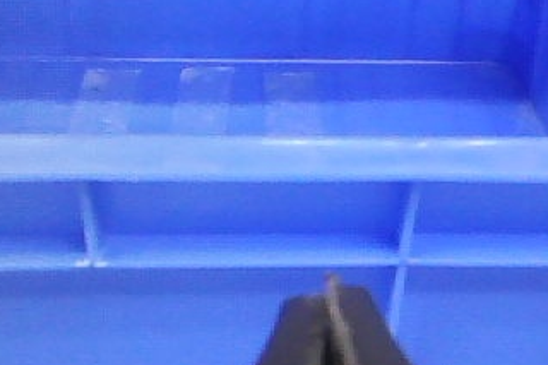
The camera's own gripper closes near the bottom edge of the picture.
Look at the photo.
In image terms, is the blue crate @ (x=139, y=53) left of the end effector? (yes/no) yes
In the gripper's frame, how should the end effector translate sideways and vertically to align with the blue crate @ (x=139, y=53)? Left by 4.0 inches, down by 2.4 inches.
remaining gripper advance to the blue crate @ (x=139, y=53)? About 14.6 inches.
